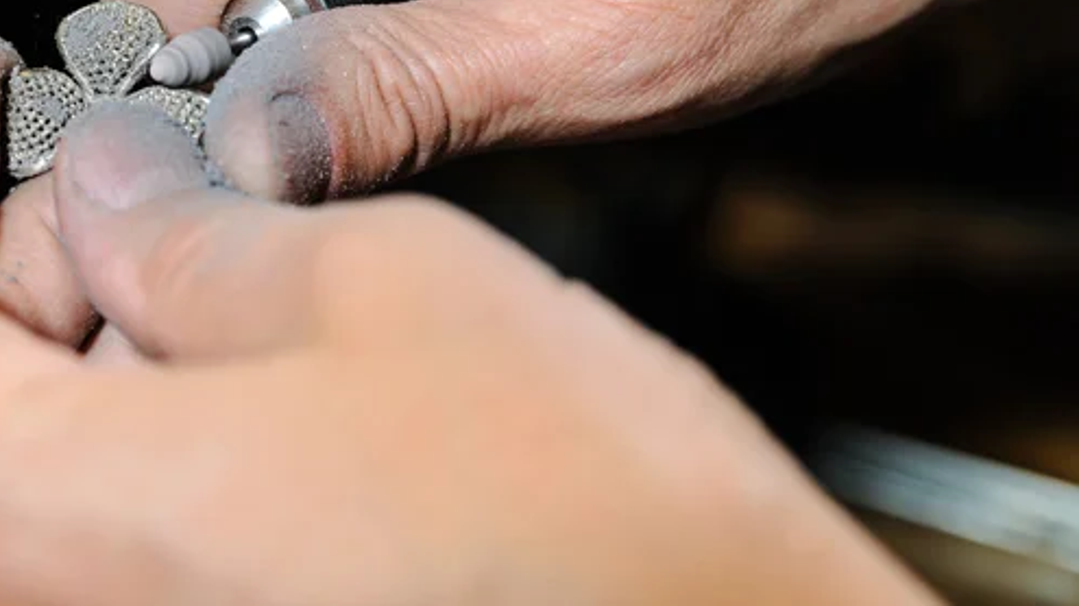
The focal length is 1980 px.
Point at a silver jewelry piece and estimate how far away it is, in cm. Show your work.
Position in the image: (90, 79)
Edges: (7, 131), (166, 38)
Span in the image = sqrt((166 - 7)**2 + (131 - 38)**2) = 184 px
Actual span ~ 2.4 cm
Depth = focal length * actual span / span in the image = 1980 * 2.4 / 184 = 25.8 cm
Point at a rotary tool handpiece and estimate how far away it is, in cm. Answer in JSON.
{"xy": [304, 3], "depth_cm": 27.9}
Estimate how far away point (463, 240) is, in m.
0.20
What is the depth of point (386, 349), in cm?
19.3
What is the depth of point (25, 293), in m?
0.24
